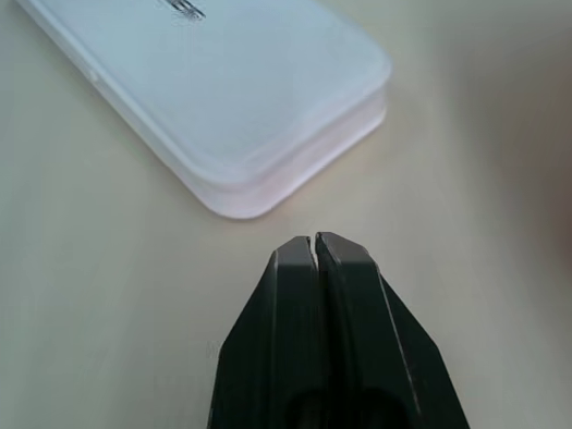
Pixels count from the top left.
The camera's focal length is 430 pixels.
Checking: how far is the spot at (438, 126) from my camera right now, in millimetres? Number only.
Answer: 161
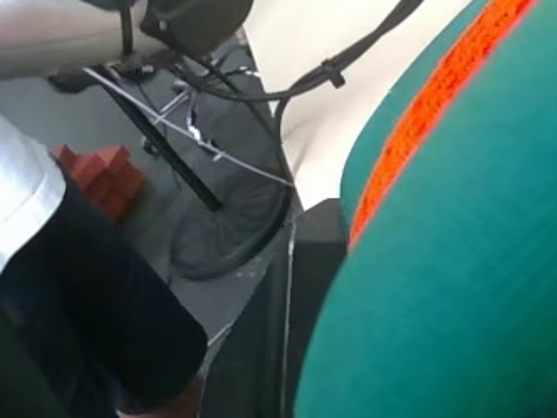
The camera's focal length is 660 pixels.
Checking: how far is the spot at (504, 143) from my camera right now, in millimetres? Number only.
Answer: 47
